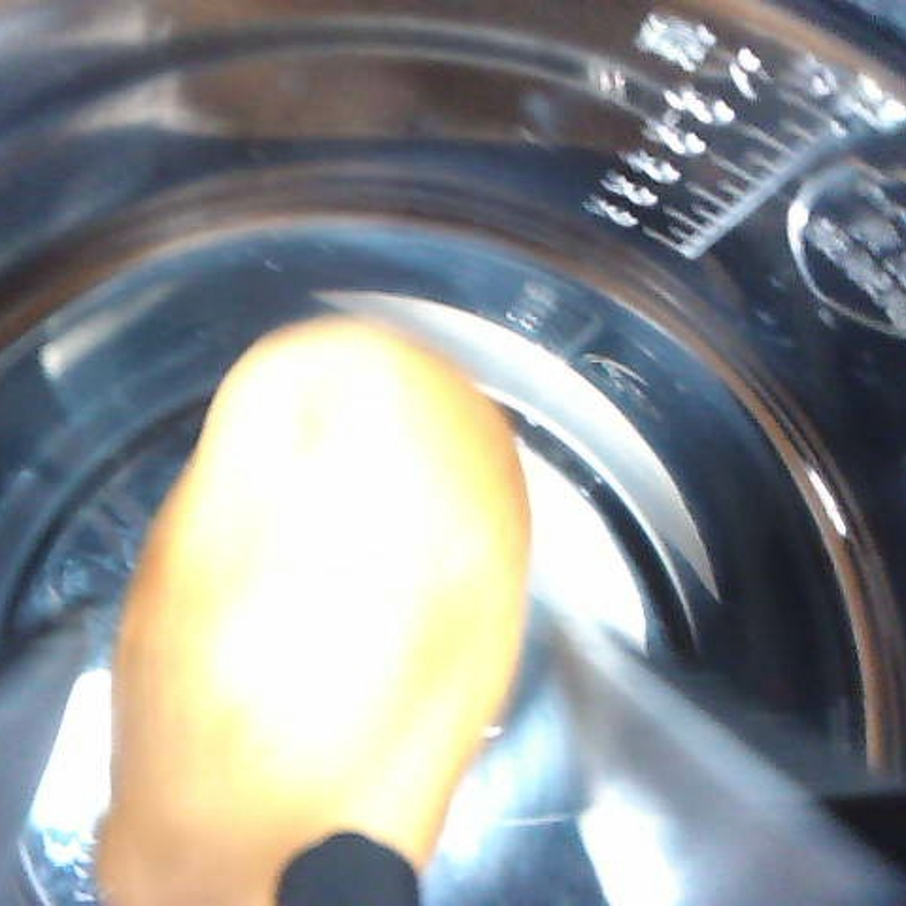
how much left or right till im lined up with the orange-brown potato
Left by 0.3 centimeters.
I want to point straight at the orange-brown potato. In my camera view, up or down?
Up.
